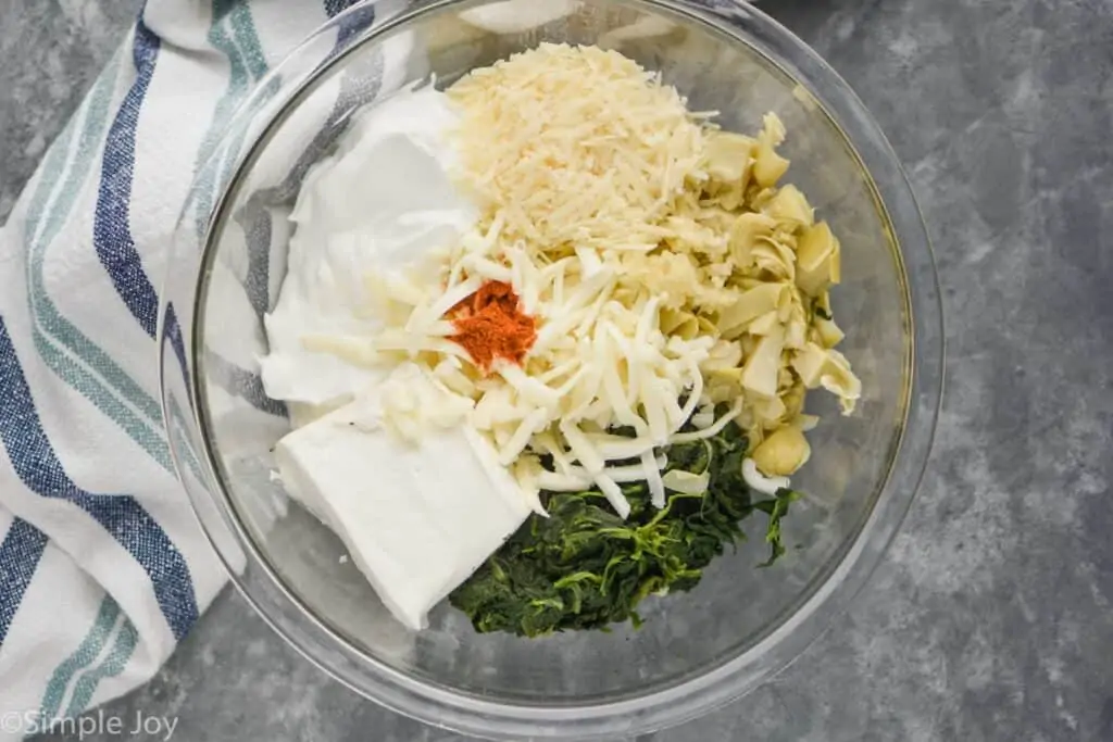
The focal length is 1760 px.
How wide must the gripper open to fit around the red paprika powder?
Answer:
roughly 1.2 inches
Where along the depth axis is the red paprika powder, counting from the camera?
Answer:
roughly 24.5 inches
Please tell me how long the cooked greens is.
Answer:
roughly 5.1 inches
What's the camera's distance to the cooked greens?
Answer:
roughly 25.8 inches
